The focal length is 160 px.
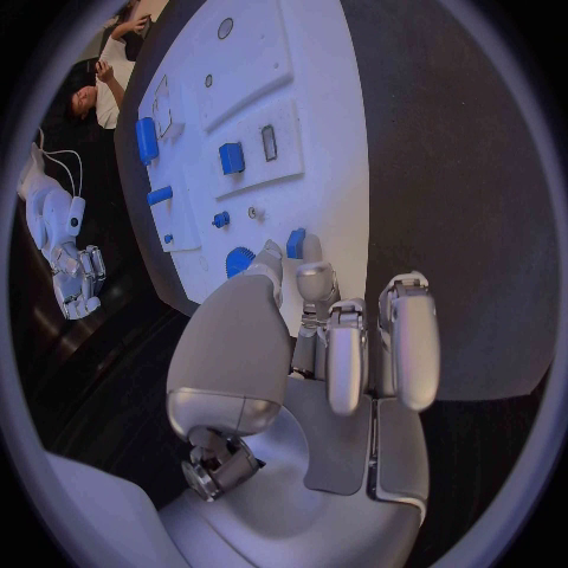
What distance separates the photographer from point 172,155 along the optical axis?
0.591 ft

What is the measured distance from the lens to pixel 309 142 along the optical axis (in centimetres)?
11.1

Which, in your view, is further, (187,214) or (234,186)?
(187,214)

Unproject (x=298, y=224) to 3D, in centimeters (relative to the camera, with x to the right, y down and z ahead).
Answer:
(1.1, -4.6, 14.8)

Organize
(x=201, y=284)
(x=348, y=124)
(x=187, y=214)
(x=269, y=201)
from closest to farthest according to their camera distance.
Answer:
(x=348, y=124)
(x=269, y=201)
(x=187, y=214)
(x=201, y=284)

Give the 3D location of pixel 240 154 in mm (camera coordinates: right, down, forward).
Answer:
(-43, -98, 129)

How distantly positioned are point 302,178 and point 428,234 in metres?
0.114

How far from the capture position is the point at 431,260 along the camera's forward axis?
10.5 centimetres

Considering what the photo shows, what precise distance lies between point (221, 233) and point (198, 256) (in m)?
0.084

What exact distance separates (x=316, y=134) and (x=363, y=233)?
7.6 cm

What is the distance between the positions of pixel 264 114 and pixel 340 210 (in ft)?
0.308

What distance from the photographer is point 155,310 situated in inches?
36.36

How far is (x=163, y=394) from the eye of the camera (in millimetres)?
503

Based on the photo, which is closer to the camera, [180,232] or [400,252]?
[400,252]

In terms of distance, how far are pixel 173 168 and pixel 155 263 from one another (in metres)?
0.321

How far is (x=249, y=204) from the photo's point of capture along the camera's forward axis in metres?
0.163

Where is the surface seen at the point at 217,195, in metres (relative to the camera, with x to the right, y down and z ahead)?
(-0.082, -0.084, 0.169)

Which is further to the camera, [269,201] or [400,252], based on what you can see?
[269,201]

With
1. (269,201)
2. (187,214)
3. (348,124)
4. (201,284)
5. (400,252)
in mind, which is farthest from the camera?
(201,284)

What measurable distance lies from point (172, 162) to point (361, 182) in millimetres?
266

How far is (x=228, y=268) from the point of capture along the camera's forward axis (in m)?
0.199

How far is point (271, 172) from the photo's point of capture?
129 millimetres

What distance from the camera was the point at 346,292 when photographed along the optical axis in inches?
6.04
